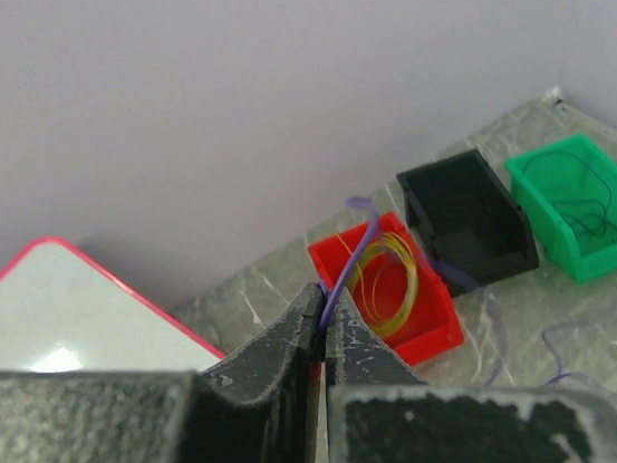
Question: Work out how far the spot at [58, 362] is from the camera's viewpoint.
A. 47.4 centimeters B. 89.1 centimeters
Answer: A. 47.4 centimeters

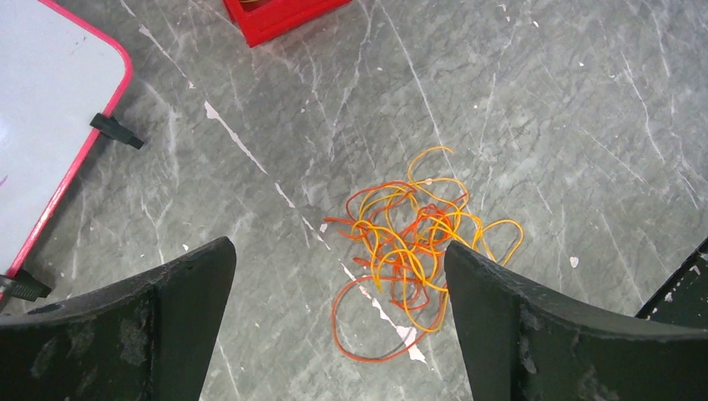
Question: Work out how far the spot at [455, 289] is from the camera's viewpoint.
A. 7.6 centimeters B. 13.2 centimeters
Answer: B. 13.2 centimeters

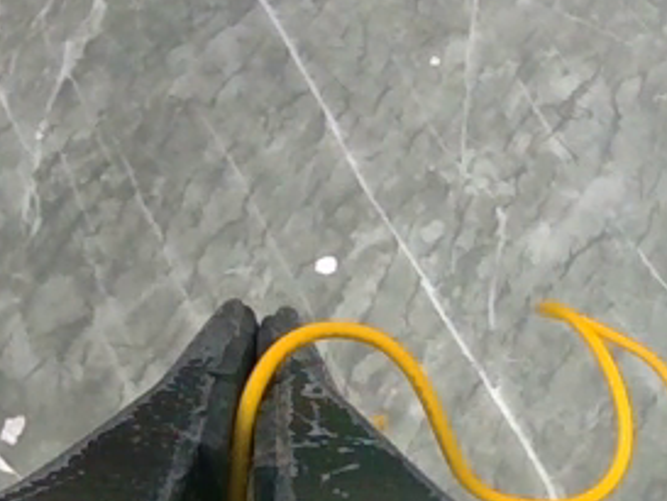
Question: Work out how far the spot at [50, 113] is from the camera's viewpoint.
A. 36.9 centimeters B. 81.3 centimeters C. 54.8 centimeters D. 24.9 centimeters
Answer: A. 36.9 centimeters

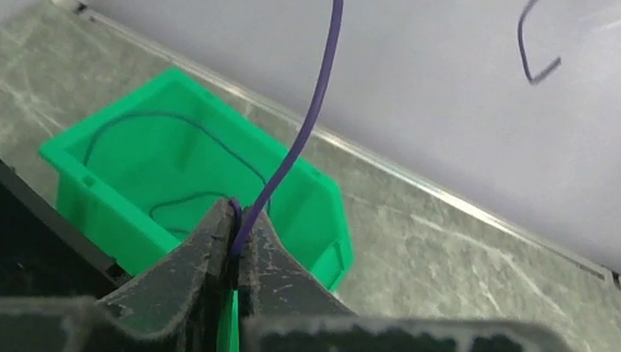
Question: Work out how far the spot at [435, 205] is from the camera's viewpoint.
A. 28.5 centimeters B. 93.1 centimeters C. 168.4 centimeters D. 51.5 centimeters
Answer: D. 51.5 centimeters

